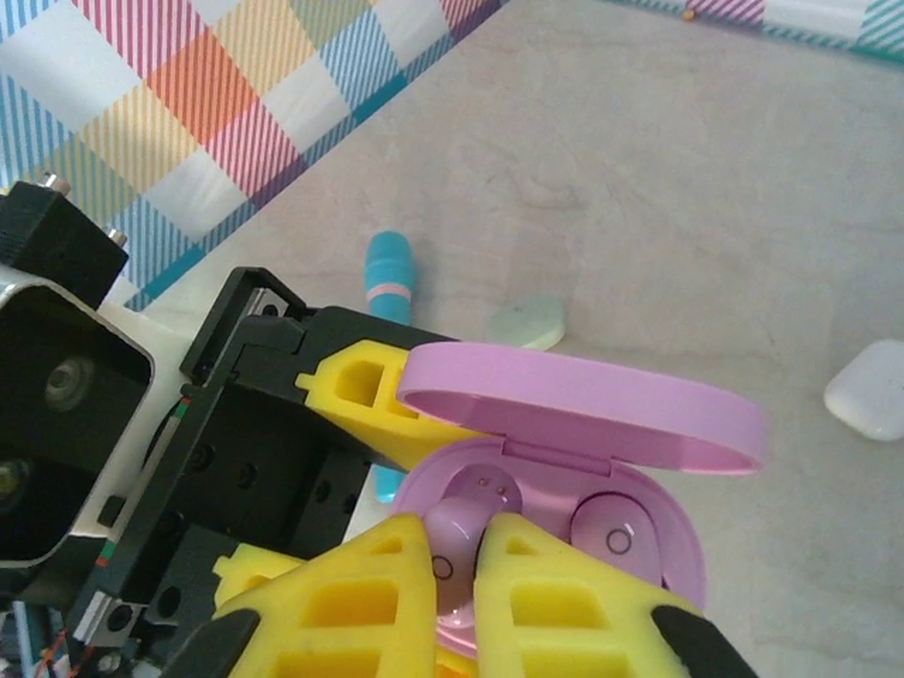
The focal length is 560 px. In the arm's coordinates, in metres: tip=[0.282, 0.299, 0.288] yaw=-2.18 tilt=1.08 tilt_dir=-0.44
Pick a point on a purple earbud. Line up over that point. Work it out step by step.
Purple earbud: at (455, 534)
Going straight down, the gripper lands at: (606, 663)
Gap right in the image: about 0.003 m
Gap up in the image: about 0.001 m
Image right, in the arm's axes = (cos(yaw), sin(yaw)) = (cos(-2.18), sin(-2.18)) = (-0.572, -0.820)
Image up, in the arm's axes = (-sin(yaw), cos(yaw)) = (0.820, -0.572)
Move = gap right * image right + gap up * image up = 0.003 * (-0.572, -0.820) + 0.001 * (0.820, -0.572) = (-0.001, -0.003) m
New position = tip + move = (0.282, 0.299) + (-0.001, -0.003) = (0.281, 0.296) m
Distance to move = sqrt((-0.001)^2 + (-0.003)^2) = 0.003 m
Lined up before the move (within 0.02 m)? 0.003 < 0.02, so yes
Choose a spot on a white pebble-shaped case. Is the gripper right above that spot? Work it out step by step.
White pebble-shaped case: at (869, 394)
Going straight down, the gripper lands at: (606, 663)
Gap right in the image: about 0.168 m
Gap up in the image: about 0.126 m
Image right, in the arm's axes = (cos(yaw), sin(yaw)) = (cos(-2.18), sin(-2.18)) = (-0.572, -0.820)
Image up, in the arm's axes = (-sin(yaw), cos(yaw)) = (0.820, -0.572)
Move = gap right * image right + gap up * image up = 0.168 * (-0.572, -0.820) + 0.126 * (0.820, -0.572) = (0.007, -0.210) m
New position = tip + move = (0.282, 0.299) + (0.007, -0.210) = (0.289, 0.089) m
Distance to move = sqrt(0.007^2 + (-0.210)^2) = 0.210 m
Lined up (within 0.02 m)? 0.210 >= 0.02, so no
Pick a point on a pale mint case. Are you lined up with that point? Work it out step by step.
Pale mint case: at (530, 322)
Going straight down, the gripper lands at: (606, 663)
Gap right in the image: about -0.017 m
Gap up in the image: about 0.219 m
Image right, in the arm's axes = (cos(yaw), sin(yaw)) = (cos(-2.18), sin(-2.18)) = (-0.572, -0.820)
Image up, in the arm's axes = (-sin(yaw), cos(yaw)) = (0.820, -0.572)
Move = gap right * image right + gap up * image up = -0.017 * (-0.572, -0.820) + 0.219 * (0.820, -0.572) = (0.189, -0.111) m
New position = tip + move = (0.282, 0.299) + (0.189, -0.111) = (0.471, 0.188) m
Distance to move = sqrt(0.189^2 + (-0.111)^2) = 0.219 m
Lined up (within 0.02 m)? 0.219 >= 0.02, so no
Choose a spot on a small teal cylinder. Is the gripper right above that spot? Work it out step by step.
Small teal cylinder: at (384, 276)
Going straight down, the gripper lands at: (606, 663)
Gap right in the image: about -0.133 m
Gap up in the image: about 0.285 m
Image right, in the arm's axes = (cos(yaw), sin(yaw)) = (cos(-2.18), sin(-2.18)) = (-0.572, -0.820)
Image up, in the arm's axes = (-sin(yaw), cos(yaw)) = (0.820, -0.572)
Move = gap right * image right + gap up * image up = -0.133 * (-0.572, -0.820) + 0.285 * (0.820, -0.572) = (0.310, -0.054) m
New position = tip + move = (0.282, 0.299) + (0.310, -0.054) = (0.592, 0.245) m
Distance to move = sqrt(0.310^2 + (-0.054)^2) = 0.315 m
Lined up (within 0.02 m)? 0.315 >= 0.02, so no
